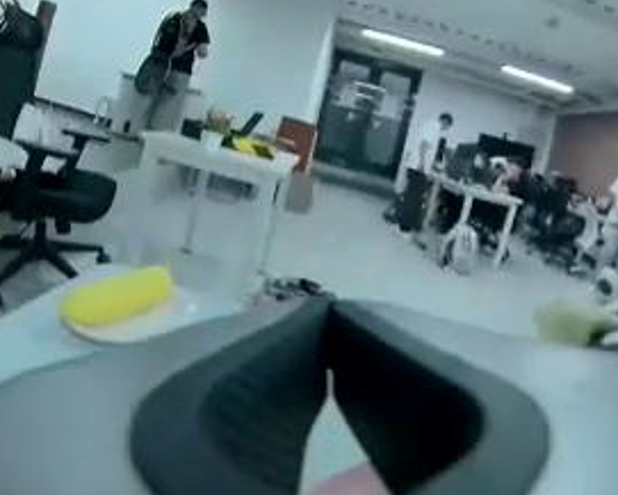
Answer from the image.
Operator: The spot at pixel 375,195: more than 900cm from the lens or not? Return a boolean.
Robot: False
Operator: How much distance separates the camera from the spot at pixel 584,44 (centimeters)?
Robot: 297.1cm.
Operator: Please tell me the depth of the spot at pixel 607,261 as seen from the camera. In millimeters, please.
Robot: 3028mm.
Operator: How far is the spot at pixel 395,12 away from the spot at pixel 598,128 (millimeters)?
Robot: 3527mm.
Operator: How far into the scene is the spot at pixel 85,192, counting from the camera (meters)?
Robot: 1.331m.
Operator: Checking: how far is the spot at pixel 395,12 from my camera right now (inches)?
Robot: 149.3in.
